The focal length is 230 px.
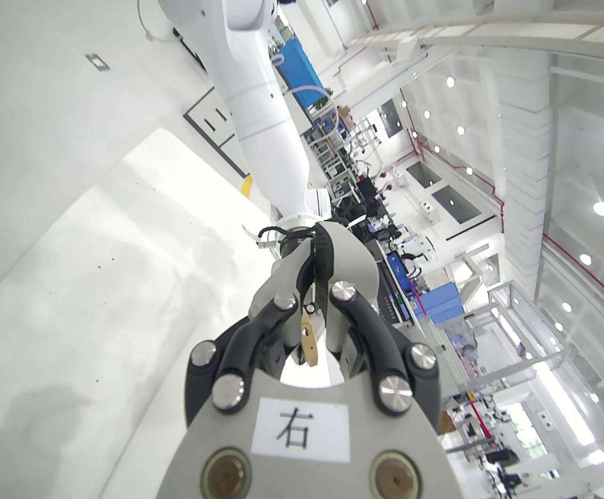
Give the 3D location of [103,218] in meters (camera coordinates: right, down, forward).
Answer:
(-0.289, -0.034, 0.308)

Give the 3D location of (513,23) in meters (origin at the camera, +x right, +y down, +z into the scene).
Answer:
(2.535, -2.617, 2.294)

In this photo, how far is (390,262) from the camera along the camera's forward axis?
10.624 ft

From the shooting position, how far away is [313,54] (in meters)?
5.323

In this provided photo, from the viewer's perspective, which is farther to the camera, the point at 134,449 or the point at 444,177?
the point at 444,177

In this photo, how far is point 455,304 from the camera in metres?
6.144

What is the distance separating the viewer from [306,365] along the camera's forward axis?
1.627 ft

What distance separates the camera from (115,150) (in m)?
1.286

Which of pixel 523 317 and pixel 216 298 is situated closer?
pixel 216 298

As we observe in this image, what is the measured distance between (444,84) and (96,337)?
5881 mm

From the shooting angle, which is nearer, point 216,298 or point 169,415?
point 169,415

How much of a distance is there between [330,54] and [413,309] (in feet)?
19.935

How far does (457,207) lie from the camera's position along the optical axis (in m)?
6.095

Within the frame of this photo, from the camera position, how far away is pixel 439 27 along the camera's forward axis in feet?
11.321

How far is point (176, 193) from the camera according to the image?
0.453 metres

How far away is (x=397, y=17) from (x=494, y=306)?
18.948 feet

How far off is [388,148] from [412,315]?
516.3 centimetres
